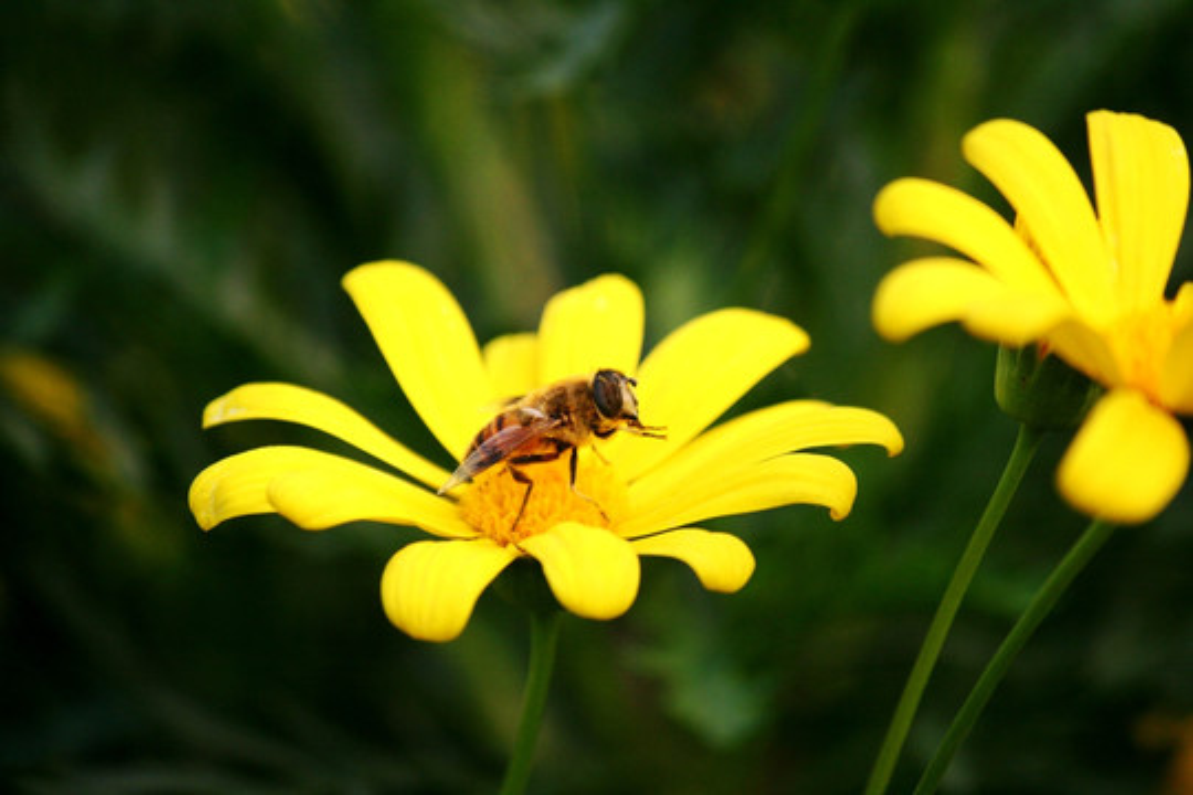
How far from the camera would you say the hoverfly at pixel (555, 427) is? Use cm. 13.7 centimeters
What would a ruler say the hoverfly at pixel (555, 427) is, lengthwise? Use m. 0.013 meters
